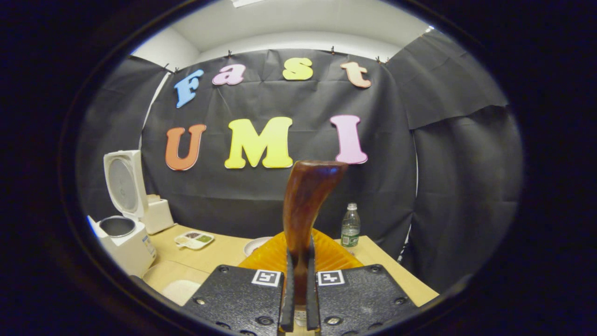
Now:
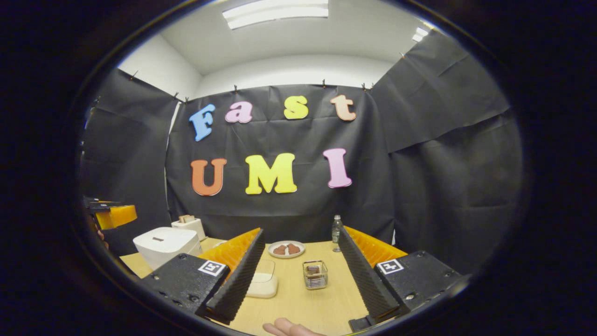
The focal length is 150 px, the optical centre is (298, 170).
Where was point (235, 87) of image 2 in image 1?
[229, 53]
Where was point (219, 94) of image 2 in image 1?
[211, 60]
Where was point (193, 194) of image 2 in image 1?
[165, 169]
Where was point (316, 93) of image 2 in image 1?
[324, 58]
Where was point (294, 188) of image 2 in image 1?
[288, 162]
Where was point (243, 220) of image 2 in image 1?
[219, 203]
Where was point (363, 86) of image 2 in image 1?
[377, 58]
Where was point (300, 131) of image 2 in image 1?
[301, 93]
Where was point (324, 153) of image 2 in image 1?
[332, 119]
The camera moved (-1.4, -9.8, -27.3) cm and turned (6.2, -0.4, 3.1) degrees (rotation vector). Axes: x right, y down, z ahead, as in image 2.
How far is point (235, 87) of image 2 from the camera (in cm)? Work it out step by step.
In image 1: (229, 53)
Lens distortion: too large to triangulate
Depth by eye ≈ 111.8 cm
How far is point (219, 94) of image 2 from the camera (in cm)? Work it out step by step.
In image 1: (211, 60)
Lens distortion: too large to triangulate
Depth by eye ≈ 111.1 cm
